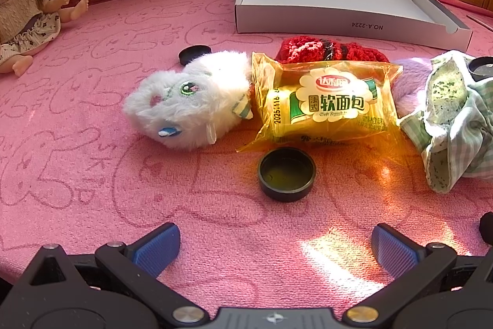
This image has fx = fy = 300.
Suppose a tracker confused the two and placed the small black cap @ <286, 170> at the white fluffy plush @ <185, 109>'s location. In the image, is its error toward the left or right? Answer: Left.
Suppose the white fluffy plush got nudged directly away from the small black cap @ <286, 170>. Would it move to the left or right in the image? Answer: Left.
